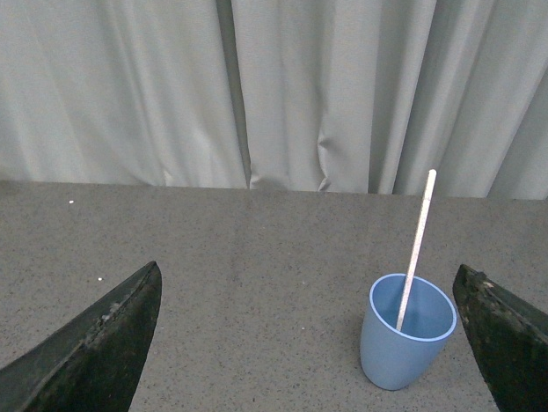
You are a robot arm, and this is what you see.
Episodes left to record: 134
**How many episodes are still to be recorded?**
134 episodes

**How far off is the chopstick at pixel (418,241) from whoever took this picture (millimeters)? No need to be exact.**
315

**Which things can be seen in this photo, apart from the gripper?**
Cup, thin stick, curtain, tabletop

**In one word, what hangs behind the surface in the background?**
Curtain

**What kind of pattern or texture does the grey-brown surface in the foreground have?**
It has a fine, speckled texture with a few small pale specks.

